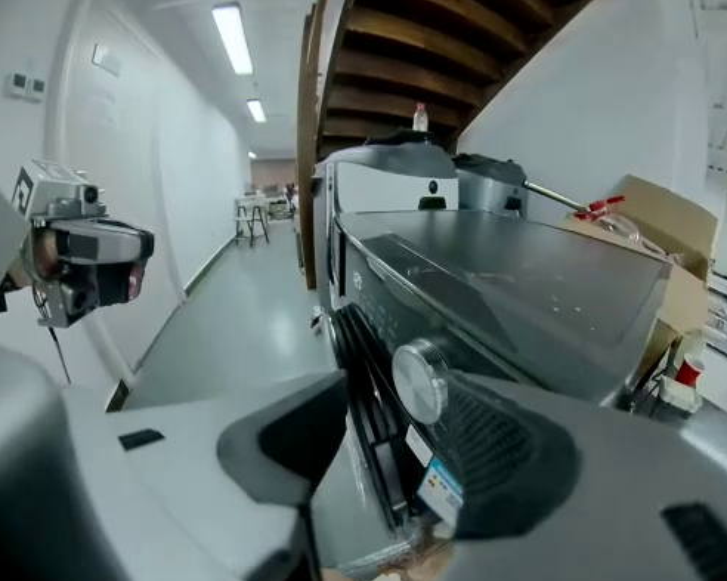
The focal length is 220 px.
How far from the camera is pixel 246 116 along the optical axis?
3386mm

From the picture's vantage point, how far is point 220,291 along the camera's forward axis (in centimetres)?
205.5

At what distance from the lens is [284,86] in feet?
8.335

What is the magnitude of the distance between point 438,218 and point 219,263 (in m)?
3.049

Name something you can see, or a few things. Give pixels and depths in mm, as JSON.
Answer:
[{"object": "silver dial", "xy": [421, 380], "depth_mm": 155}]

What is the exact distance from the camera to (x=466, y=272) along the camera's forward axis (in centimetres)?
19.3

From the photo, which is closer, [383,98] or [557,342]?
[557,342]

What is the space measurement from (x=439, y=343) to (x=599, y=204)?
892mm

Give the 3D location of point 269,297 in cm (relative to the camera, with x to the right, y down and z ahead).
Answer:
(-82.9, 7.4, 195.7)

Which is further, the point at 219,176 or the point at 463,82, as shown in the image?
the point at 219,176

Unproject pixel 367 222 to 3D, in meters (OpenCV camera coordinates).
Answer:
(0.005, -0.129, 0.415)

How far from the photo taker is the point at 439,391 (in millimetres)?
147

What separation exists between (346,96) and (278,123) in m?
3.462

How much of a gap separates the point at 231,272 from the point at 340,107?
210.4cm

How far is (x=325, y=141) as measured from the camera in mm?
1589

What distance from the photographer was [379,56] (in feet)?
3.045

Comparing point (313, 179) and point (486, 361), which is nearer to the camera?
point (486, 361)

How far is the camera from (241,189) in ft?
13.250
